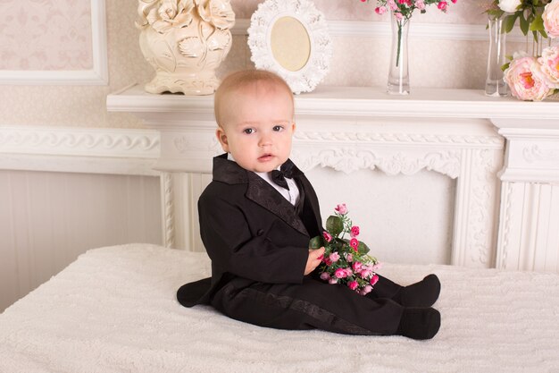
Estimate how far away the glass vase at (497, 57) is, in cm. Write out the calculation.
Edges: (496, 18), (496, 96)
Physical size ~ 26.7 cm
Size in pixels = 96 - 18 = 78 px
Focal length ~ 670 px
Distance = focal length * physical size / size in pixels = 670 * 26.7 / 78 = 229.3 cm
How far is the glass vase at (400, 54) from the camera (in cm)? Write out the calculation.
Edges: (394, 14), (394, 94)
Physical size ~ 27.2 cm
Size in pixels = 94 - 14 = 80 px
Distance = focal length * physical size / size in pixels = 670 * 27.2 / 80 = 227.8 cm
